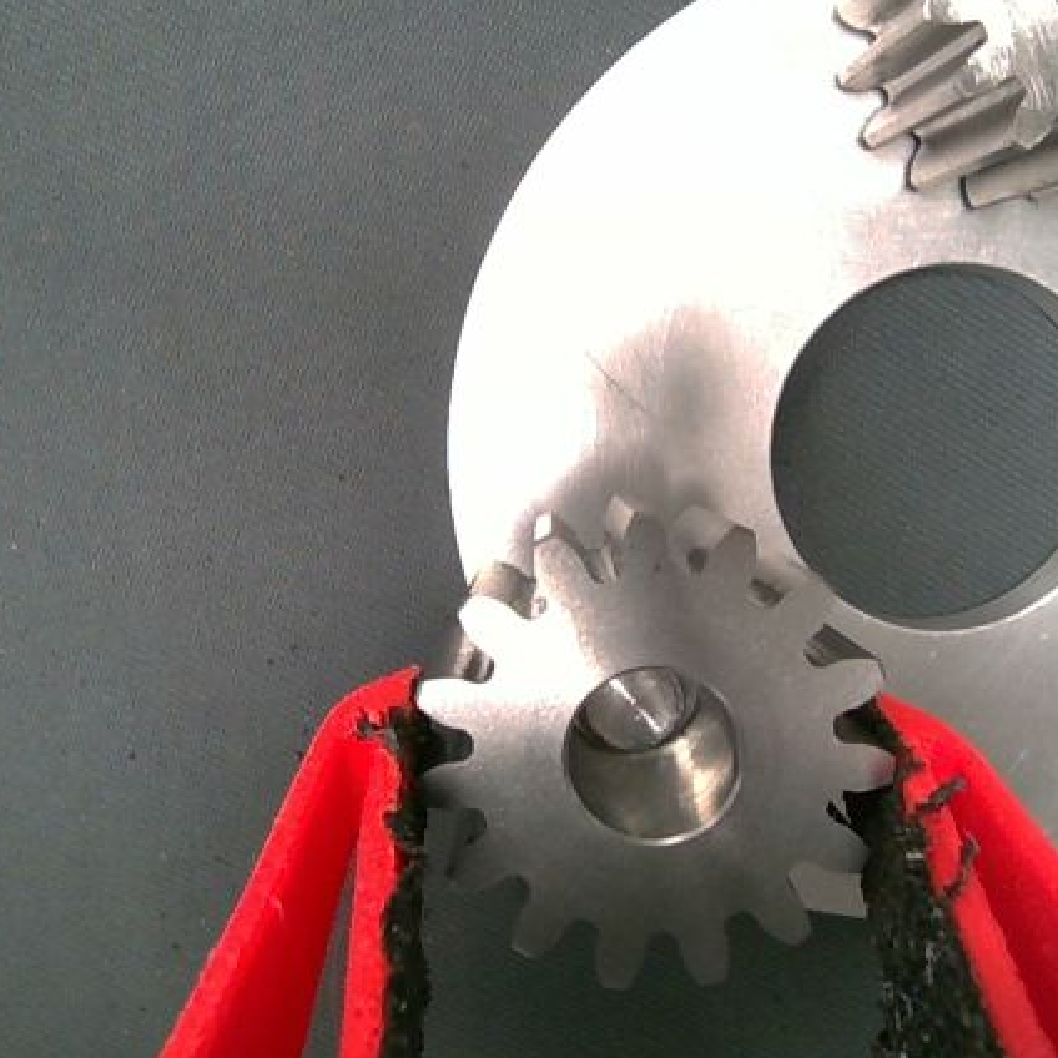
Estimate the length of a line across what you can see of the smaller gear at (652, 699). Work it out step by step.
Physical size ≈ 3.7 cm
Opposite edges: (640, 511), (667, 931)
Size in pixels = sqrt((667 - 640)^2 + (931 - 511)^2) = 421 px
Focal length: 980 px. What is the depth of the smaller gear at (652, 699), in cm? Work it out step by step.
Distance = focal length * physical size / size in pixels = 980 * 3.7 / 421 = 8.6 cm
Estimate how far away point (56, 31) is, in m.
0.130
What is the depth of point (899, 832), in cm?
8.0
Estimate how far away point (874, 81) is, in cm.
12.5
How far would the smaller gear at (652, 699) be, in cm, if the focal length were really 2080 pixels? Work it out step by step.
Distance = focal length * physical size / size in pixels = 2080 * 3.7 / 421 = 18.3 cm
